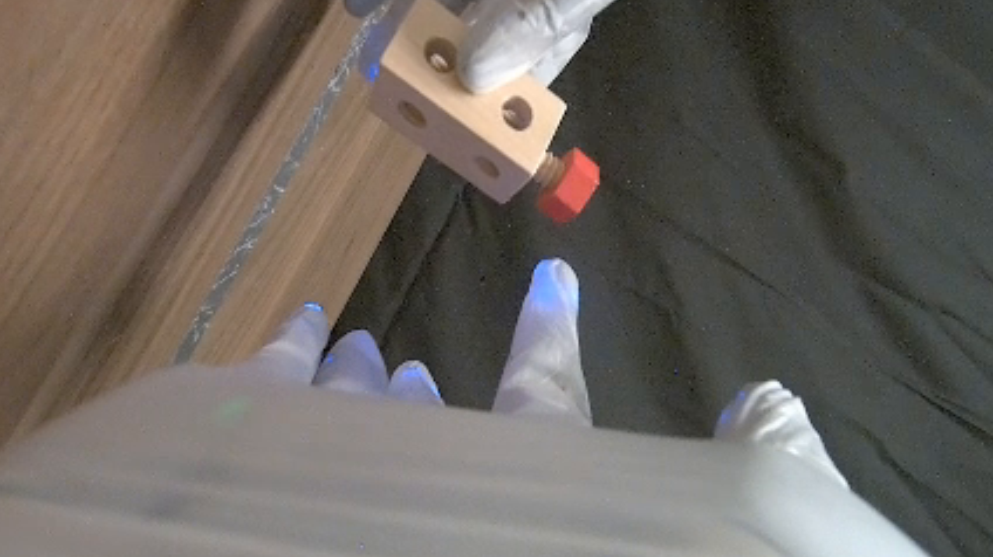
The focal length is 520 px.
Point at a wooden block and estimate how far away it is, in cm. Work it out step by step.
Pixel: (485, 134)
Edges: (389, 45), (543, 160)
Size in pixels = √((543 − 389)² + (160 − 45)²) = 192 px
True size ≈ 6.0 cm
Depth = focal length × true size / size in pixels = 520 × 6.0 / 192 = 16.2 cm
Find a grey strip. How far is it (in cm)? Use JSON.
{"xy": [230, 270], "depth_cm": 30.4}
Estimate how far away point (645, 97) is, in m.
0.641
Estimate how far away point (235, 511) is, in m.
0.066
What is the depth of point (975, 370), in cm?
64.5
